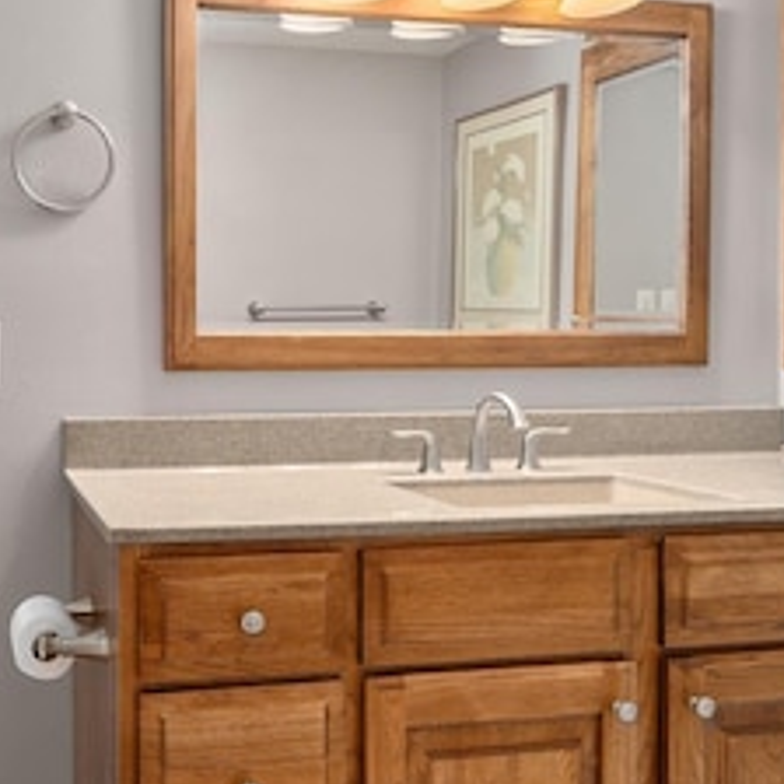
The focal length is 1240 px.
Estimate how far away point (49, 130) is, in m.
2.20
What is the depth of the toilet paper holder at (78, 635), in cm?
183.6
